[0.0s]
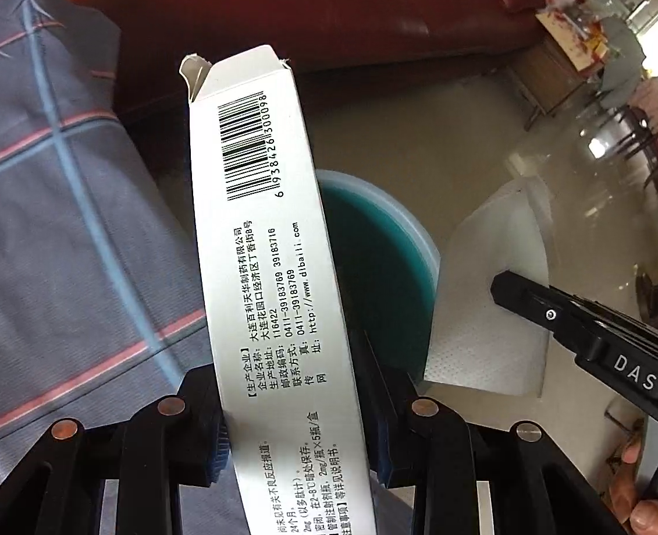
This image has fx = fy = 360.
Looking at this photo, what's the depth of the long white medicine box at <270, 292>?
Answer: 8.8 cm
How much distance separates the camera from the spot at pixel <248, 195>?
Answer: 9.3 cm
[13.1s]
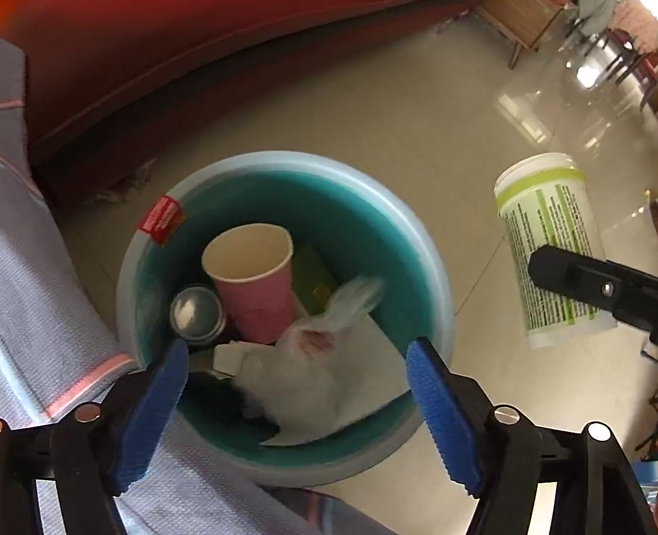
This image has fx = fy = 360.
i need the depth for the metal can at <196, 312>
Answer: 29.0 cm
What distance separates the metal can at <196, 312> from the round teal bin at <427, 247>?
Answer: 19.8 cm
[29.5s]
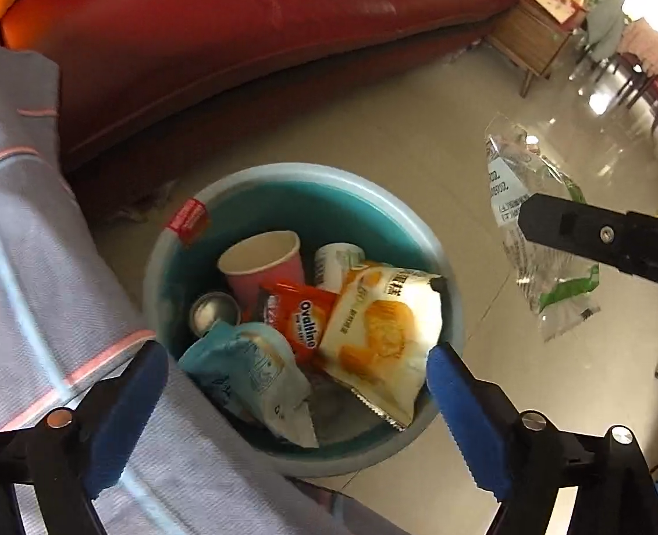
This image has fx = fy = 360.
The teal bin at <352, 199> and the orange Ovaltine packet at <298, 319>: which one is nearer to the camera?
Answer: The orange Ovaltine packet
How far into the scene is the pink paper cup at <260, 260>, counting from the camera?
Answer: 28.3 cm
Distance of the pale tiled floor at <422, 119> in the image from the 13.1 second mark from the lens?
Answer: 97.1 cm
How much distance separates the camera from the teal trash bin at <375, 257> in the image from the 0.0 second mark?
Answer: 40.3 cm
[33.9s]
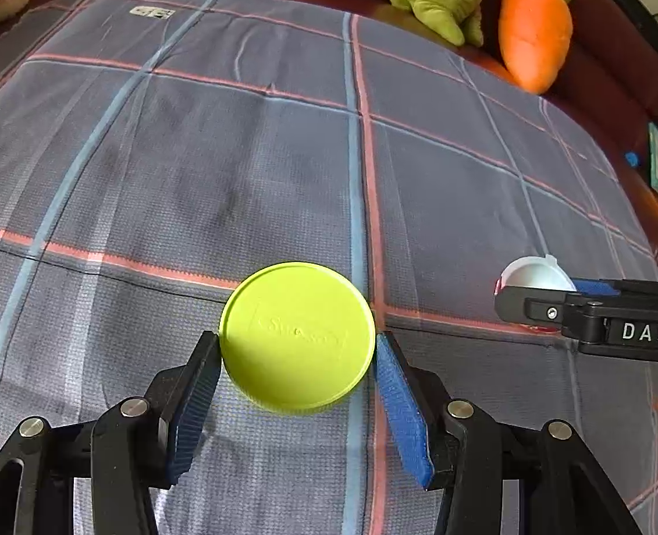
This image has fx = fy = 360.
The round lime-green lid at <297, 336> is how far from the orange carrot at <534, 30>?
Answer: 97.6 cm
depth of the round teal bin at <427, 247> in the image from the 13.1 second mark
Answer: 26.6 cm
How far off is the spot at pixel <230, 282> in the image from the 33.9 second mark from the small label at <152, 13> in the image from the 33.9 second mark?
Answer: 31.1 cm
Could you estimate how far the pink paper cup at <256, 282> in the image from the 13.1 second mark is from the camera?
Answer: 24.9 cm
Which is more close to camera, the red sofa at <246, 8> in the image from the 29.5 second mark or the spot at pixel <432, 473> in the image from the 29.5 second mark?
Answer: The red sofa at <246, 8> in the image from the 29.5 second mark
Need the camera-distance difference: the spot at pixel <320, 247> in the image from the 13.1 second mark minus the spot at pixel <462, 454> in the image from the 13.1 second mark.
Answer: 28.3 cm
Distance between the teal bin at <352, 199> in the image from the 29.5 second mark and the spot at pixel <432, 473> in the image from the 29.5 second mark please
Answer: 61.2 cm
